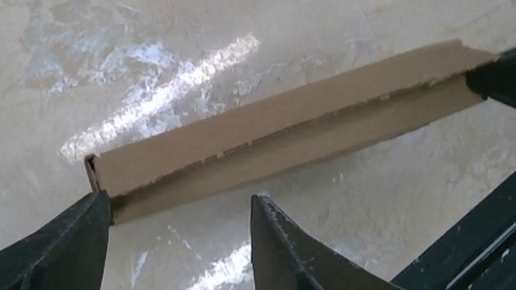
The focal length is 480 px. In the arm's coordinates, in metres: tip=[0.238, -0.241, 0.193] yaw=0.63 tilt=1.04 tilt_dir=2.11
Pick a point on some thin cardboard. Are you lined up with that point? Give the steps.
Thin cardboard: at (327, 118)
Spot straight below the gripper: (162, 208)
Gap right in the image ~ 0.074 m
Gap up in the image ~ 0.041 m
Image right, in the arm's axes = (cos(yaw), sin(yaw)) = (cos(0.63), sin(0.63)) = (0.808, 0.589)
Image up, in the arm's axes = (-sin(yaw), cos(yaw)) = (-0.589, 0.808)
Move = gap right * image right + gap up * image up = 0.074 * (0.808, 0.589) + 0.041 * (-0.589, 0.808) = (0.036, 0.077) m
Goal = tip + move = (0.238, -0.241) + (0.036, 0.077) = (0.274, -0.164) m
Length of the move = sqrt(0.036**2 + 0.077**2) = 0.085 m
Lined up (within 0.02 m)? 0.085 >= 0.02, so no
